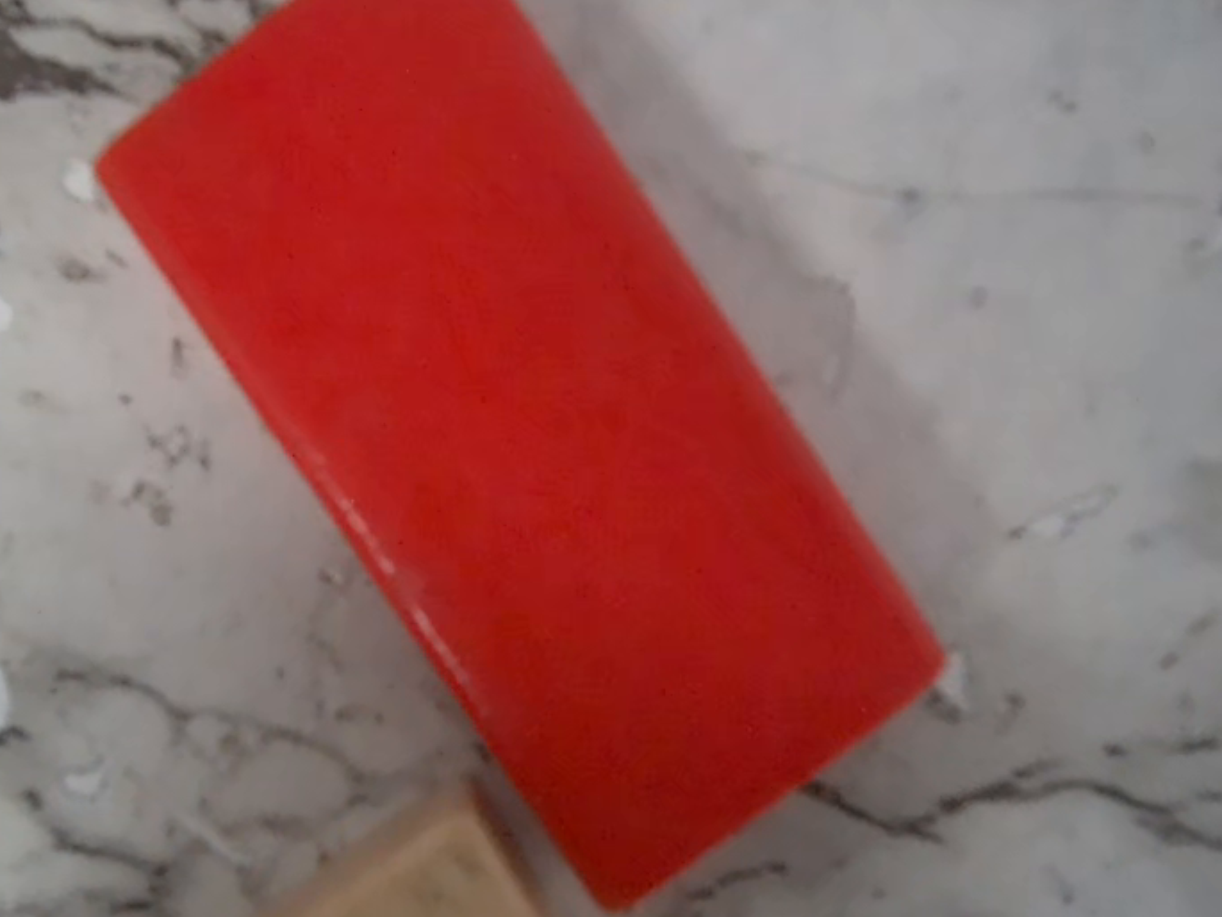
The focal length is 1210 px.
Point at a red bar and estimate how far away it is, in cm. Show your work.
Position in the image: (380, 198)
Endpoints: (343, 526), (698, 283)
Size in the image = sqrt((698 - 343)^2 + (526 - 283)^2) = 430 px
Real size ≈ 2.8 cm
Distance = focal length * real size / size in the image = 1210 * 2.8 / 430 = 7.9 cm
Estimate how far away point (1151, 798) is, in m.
0.098
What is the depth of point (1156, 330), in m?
0.096
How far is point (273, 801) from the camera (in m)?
0.097
